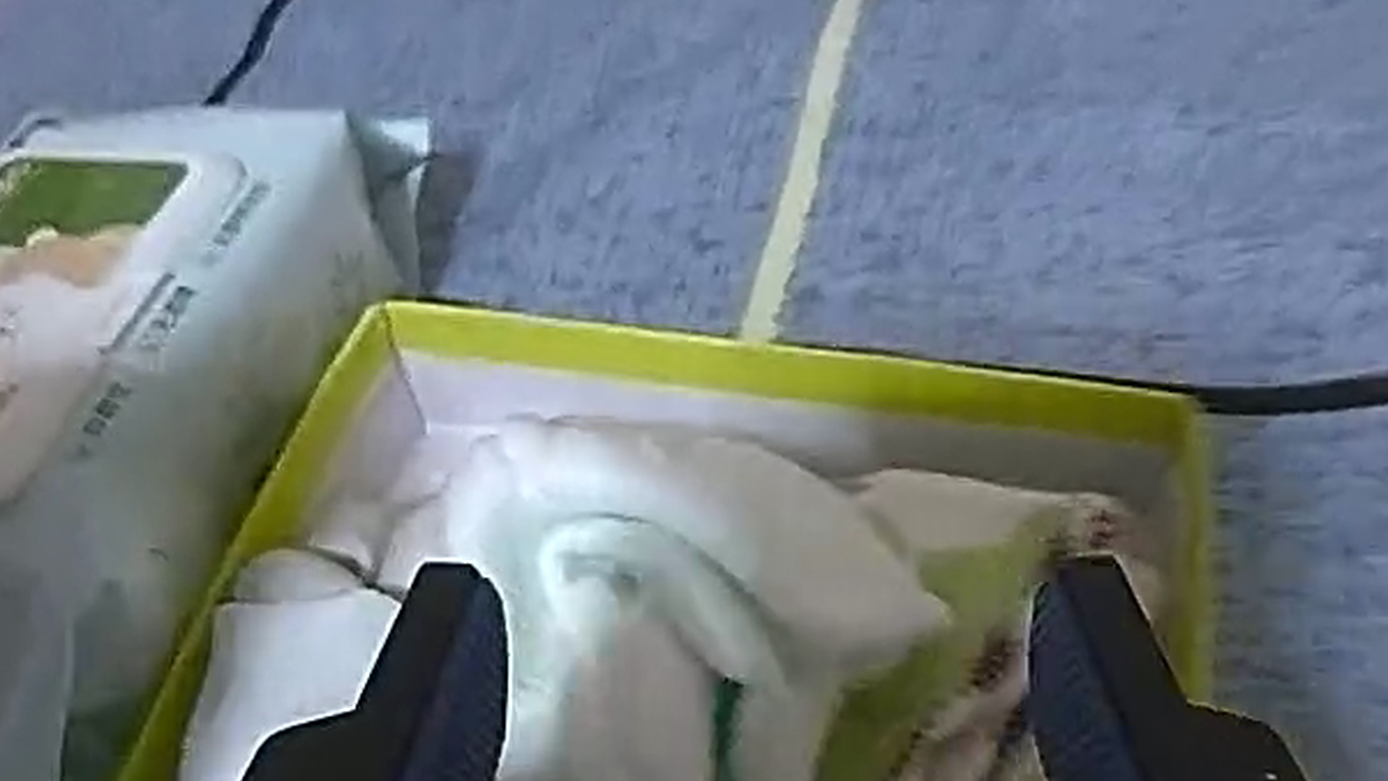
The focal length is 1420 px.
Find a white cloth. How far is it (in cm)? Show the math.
Location: (691, 594)
Edge pixels: (446, 523), (816, 759)
Size in pixels = sqrt((816 - 446)**2 + (759 - 523)**2) = 439 px
Physical size ~ 5.7 cm
Distance = focal length * physical size / size in pixels = 1420 * 5.7 / 439 = 18.4 cm
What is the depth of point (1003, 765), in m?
0.182
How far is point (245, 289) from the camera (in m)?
0.236
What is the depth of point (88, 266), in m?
0.227
